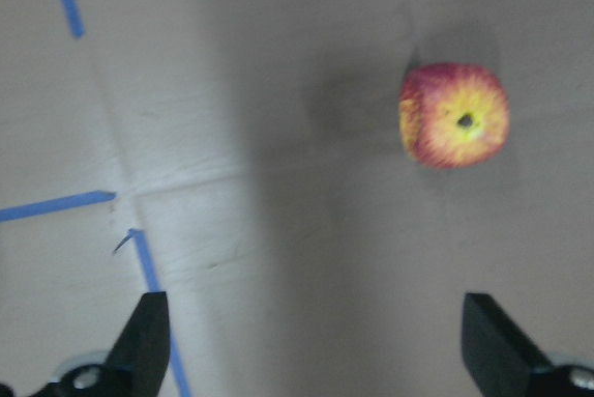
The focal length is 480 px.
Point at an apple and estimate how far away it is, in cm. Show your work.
Pixel: (452, 106)
Edge pixels: (454, 63), (454, 167)
Apparent span = 167 - 63 = 104 px
Physical span: about 7.2 cm
Depth = focal length * physical span / apparent span = 480 * 7.2 / 104 = 33.2 cm
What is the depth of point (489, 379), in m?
0.13
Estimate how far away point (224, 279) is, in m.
0.41
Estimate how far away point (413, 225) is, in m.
0.40
